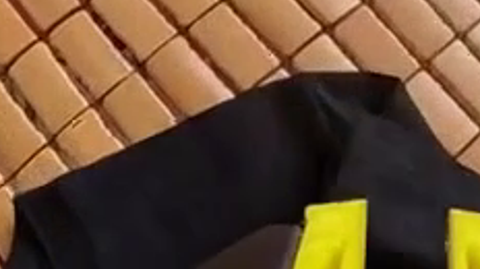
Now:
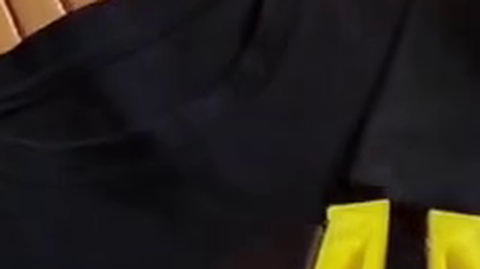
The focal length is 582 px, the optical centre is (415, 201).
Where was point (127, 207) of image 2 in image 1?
out of view
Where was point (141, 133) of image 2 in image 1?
out of view
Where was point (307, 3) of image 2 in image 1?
out of view
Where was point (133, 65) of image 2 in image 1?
out of view
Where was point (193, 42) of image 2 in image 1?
out of view
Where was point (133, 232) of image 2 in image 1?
out of view
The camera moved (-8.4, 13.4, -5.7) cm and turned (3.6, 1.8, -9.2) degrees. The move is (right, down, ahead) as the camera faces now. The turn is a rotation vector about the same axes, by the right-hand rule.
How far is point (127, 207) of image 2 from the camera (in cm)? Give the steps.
Match in image 1: out of view, so can't triangulate
Depth by eye ≈ 22.1 cm
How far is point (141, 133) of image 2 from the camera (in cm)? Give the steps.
Match in image 1: out of view, so can't triangulate
Depth by eye ≈ 22.7 cm
